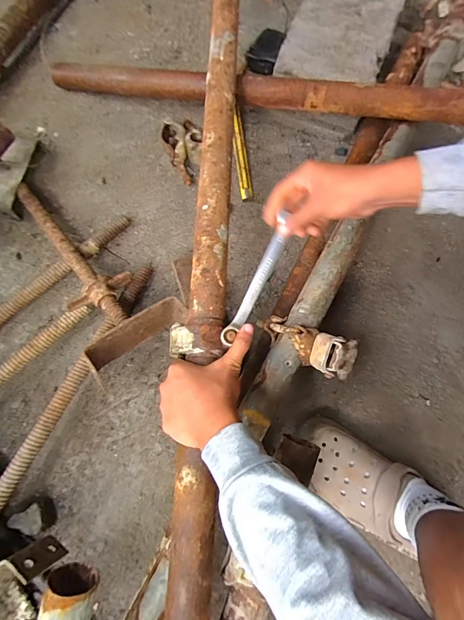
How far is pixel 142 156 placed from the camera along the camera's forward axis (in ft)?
2.298

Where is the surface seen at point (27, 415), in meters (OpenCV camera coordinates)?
(-0.347, 0.178, 0.575)

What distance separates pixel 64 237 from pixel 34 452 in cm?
34.9

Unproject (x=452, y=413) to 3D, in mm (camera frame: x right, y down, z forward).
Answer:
(372, 175, 573)

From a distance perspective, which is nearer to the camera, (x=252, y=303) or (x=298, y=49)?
(x=252, y=303)

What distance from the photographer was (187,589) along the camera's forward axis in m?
0.347

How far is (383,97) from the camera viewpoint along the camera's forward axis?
0.547 meters

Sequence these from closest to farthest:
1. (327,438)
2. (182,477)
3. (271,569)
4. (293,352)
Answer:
(271,569) < (182,477) < (293,352) < (327,438)

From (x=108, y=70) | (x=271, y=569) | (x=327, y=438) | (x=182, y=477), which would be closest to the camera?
(x=271, y=569)

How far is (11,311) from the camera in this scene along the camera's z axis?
1.896ft

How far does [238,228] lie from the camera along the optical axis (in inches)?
26.02

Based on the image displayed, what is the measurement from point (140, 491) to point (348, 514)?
324mm

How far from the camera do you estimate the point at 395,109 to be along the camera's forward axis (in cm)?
55.1

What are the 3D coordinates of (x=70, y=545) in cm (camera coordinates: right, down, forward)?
(-24.8, 36.1, 52.1)

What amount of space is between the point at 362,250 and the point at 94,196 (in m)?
0.535

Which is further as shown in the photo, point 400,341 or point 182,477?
point 400,341

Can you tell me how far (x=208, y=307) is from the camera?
0.437 metres

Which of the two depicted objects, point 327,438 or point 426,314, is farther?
point 426,314

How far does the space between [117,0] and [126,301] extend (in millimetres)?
745

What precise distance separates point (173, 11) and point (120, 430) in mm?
929

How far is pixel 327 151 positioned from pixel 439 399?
51.9 cm

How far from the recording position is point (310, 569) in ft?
0.822

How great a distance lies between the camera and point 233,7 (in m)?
0.598
